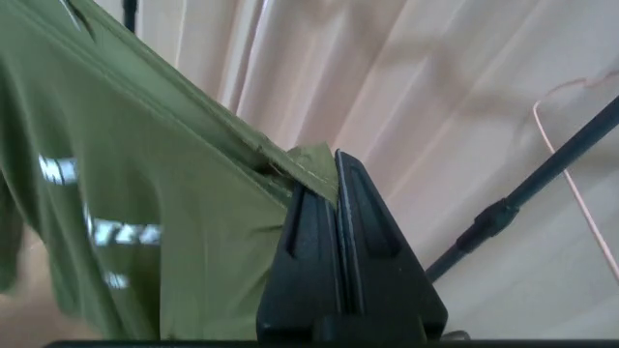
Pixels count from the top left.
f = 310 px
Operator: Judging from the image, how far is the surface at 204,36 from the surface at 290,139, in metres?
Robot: My estimate is 0.315 metres.
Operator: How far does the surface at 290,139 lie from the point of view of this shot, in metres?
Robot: Maybe 0.816 metres.
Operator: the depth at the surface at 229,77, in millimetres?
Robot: I'd estimate 804 millimetres.
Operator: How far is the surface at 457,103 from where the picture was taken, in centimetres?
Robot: Approximately 59.7 centimetres.
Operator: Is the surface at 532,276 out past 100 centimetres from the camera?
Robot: No.
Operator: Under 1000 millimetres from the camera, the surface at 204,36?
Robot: Yes.
